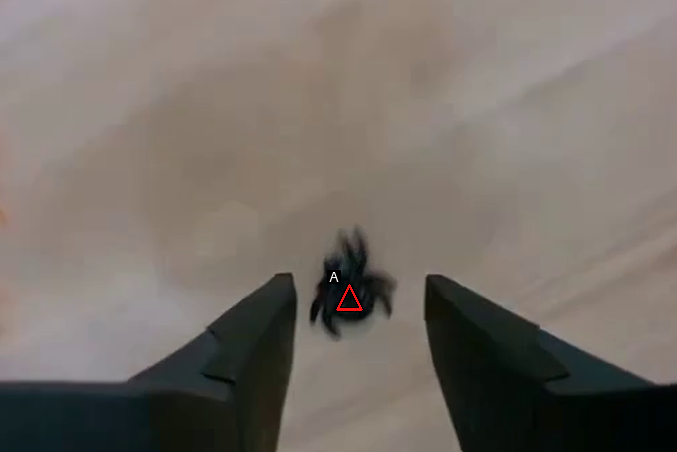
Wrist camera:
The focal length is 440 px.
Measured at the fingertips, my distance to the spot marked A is 0.8 in.
